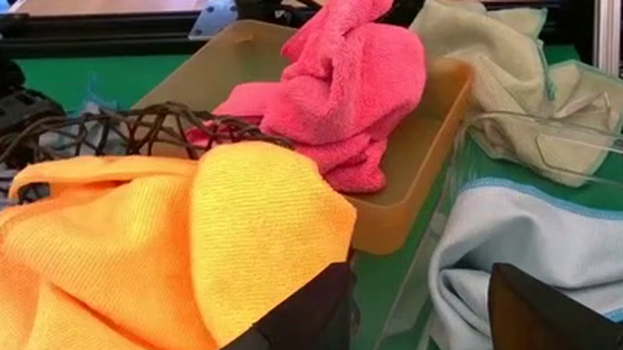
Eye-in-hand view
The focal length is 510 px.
| more remote of the spot at x=400, y=221 and the spot at x=348, y=152 | The spot at x=348, y=152 |
| measured depth of the spot at x=398, y=22 | 555 millimeters |
| range to the spot at x=392, y=10 | 553 millimeters |
| camera-to-spot at x=264, y=124 distance | 427 millimeters |
